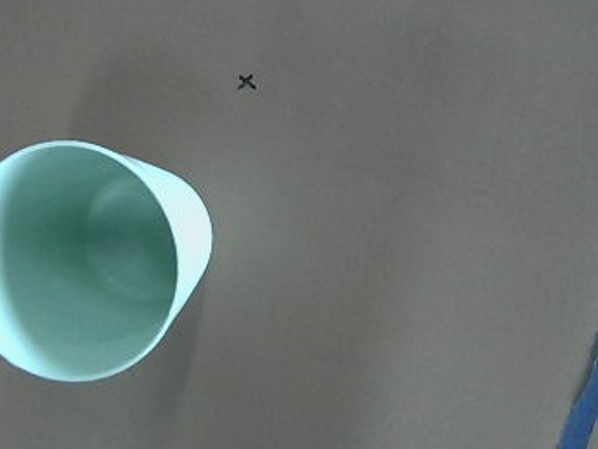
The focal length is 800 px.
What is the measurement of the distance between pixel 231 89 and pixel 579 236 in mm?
147

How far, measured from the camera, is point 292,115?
320mm

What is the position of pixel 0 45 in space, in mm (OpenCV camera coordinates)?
(-127, -76, 334)

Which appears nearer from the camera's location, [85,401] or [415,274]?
[415,274]

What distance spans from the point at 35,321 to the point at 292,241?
0.340 feet

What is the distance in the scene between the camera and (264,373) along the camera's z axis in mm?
331

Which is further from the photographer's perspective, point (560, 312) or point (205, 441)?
point (205, 441)

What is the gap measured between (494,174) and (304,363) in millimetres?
107

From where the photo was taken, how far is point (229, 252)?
328 millimetres

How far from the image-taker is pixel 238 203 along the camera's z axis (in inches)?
12.83

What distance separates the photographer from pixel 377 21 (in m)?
0.31

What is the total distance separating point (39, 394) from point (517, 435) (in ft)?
0.65

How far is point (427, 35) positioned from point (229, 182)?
0.321ft

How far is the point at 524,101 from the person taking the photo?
30.8 cm

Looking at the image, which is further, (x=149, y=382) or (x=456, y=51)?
(x=149, y=382)

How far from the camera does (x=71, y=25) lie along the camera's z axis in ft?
1.08

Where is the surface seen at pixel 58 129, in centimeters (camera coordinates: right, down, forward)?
(-10.2, -4.0, 33.4)

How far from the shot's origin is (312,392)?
1.079 feet

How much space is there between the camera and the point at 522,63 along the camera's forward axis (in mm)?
307

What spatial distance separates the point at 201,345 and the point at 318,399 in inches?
2.05

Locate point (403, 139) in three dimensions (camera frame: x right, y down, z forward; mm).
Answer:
(41, -33, 315)
